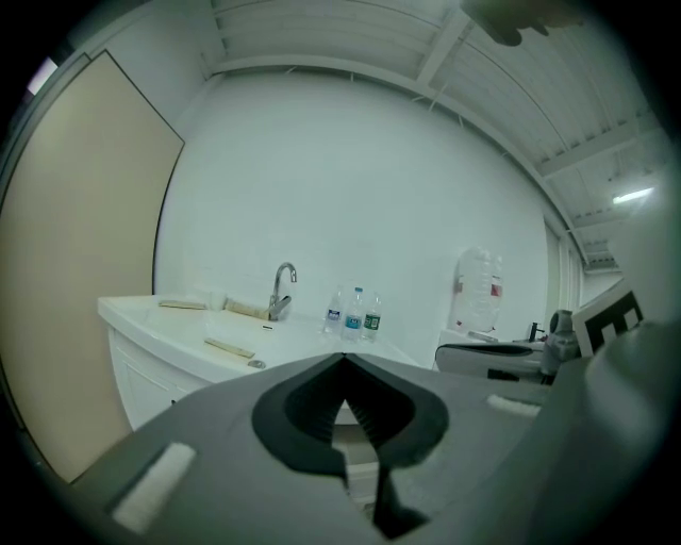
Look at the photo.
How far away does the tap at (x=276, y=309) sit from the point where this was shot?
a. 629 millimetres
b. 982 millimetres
a
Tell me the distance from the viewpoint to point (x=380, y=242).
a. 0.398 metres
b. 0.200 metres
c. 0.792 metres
c
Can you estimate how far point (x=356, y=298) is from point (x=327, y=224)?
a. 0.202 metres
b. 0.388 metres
b
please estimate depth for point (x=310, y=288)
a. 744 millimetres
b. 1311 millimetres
a
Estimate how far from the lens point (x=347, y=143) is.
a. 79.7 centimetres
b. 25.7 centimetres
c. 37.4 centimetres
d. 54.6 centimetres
a
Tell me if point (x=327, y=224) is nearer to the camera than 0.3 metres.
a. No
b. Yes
a
